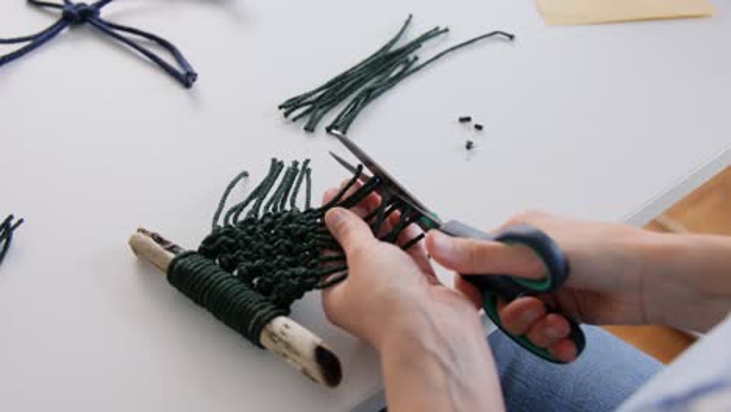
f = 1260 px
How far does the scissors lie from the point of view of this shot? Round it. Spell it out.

seventy-two centimetres

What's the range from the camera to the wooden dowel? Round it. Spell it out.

sixty-eight centimetres

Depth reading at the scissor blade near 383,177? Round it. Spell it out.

seventy-six centimetres

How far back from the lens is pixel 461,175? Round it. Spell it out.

eighty-two centimetres

